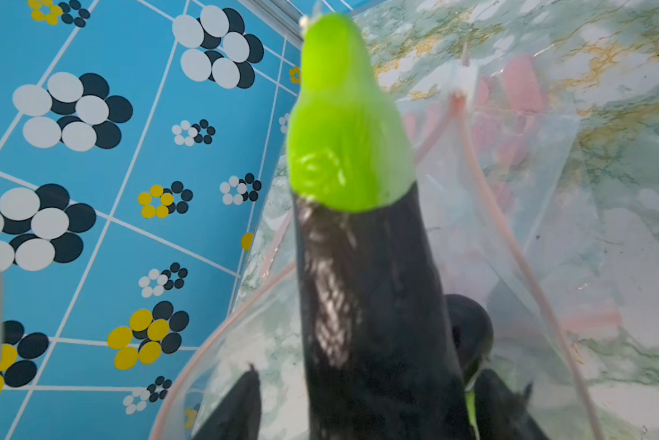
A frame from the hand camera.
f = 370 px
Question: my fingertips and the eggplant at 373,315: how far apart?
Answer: Approx. 1.1 inches.

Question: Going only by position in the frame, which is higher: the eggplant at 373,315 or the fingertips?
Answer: The eggplant at 373,315.

